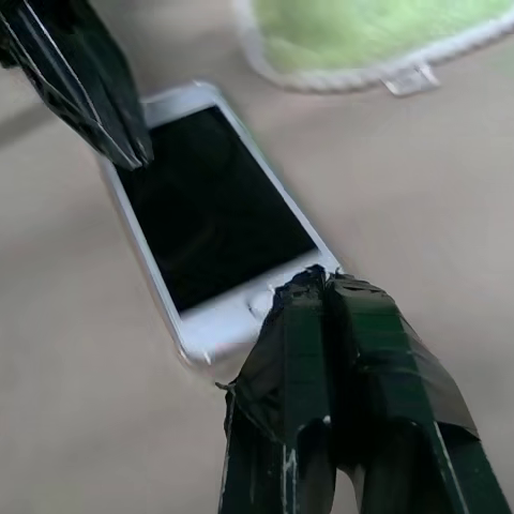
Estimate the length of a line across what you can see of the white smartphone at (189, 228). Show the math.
Actual size ≈ 6.1 cm
Opposite edges: (141, 262), (273, 171)
Size in the image = √((273 − 141)² + (262 − 171)²) = 160 px
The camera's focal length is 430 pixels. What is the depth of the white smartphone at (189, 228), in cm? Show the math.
Distance from the camera = focal length × actual size ÷ size in the image = 430 × 6.1 ÷ 160 = 16.4 cm
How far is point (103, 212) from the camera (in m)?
0.160
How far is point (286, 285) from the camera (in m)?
0.085
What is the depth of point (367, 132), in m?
0.178
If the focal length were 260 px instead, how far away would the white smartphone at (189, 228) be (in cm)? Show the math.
Distance from the camera = focal length × actual size ÷ size in the image = 260 × 6.1 ÷ 160 = 9.9 cm
